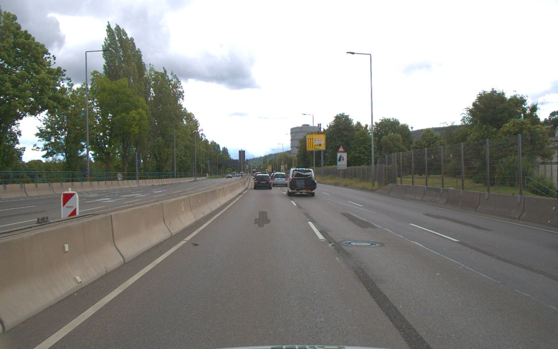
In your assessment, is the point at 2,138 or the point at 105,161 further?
the point at 105,161

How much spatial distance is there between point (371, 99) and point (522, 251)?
3109cm

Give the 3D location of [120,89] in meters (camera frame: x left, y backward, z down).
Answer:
(19.51, -56.25, -9.41)

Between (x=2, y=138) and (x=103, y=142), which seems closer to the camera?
(x=2, y=138)

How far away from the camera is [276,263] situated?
818 cm

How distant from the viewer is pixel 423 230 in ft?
43.6

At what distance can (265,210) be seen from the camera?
19.7 meters

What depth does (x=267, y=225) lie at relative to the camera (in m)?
14.2

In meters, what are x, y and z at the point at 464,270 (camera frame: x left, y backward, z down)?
(-3.01, -7.79, 1.55)

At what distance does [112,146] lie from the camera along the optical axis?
185 feet

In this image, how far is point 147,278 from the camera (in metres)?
6.83

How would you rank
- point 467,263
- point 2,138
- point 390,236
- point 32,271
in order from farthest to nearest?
point 2,138
point 390,236
point 467,263
point 32,271

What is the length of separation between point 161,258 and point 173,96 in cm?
6952

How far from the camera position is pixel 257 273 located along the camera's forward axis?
729cm

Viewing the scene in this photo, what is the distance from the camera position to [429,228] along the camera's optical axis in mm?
13887

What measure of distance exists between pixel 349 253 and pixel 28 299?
5868mm

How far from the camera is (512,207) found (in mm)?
17250

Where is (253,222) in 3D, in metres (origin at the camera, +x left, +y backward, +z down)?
(0.96, -15.04, 1.56)

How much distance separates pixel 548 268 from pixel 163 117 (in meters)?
70.3

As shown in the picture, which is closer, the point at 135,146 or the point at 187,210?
the point at 187,210

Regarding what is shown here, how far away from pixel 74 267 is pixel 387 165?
105 feet

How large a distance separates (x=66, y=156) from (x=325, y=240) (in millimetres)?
41643

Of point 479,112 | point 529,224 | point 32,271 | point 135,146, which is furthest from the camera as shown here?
point 135,146
